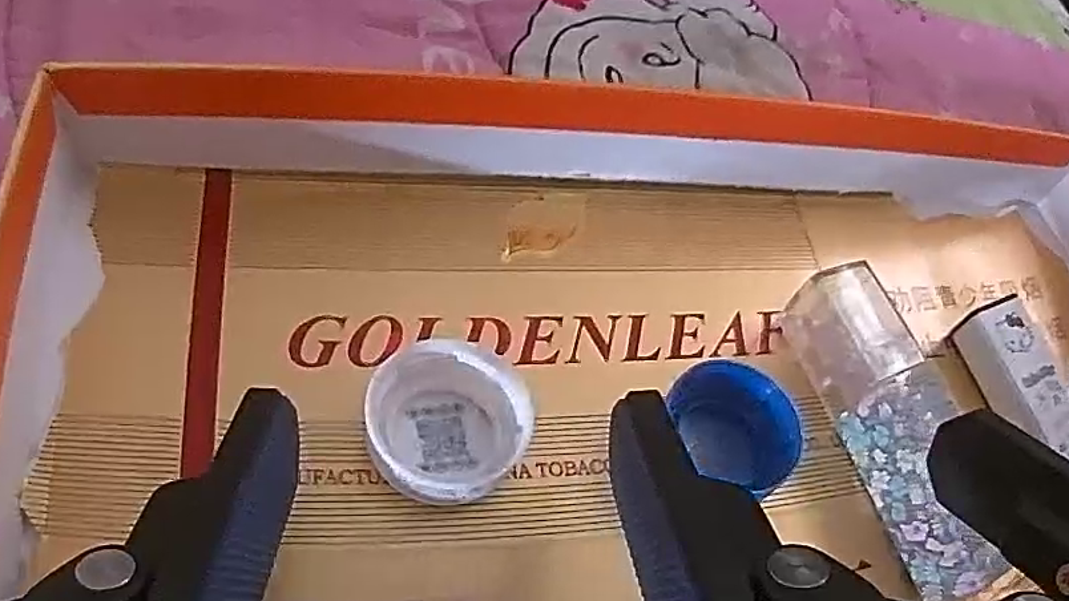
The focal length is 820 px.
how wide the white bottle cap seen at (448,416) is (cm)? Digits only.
3.0

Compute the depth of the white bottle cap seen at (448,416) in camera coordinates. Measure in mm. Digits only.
144

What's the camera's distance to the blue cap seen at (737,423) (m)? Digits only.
0.156

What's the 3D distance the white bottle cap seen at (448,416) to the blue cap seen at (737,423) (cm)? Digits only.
6.0

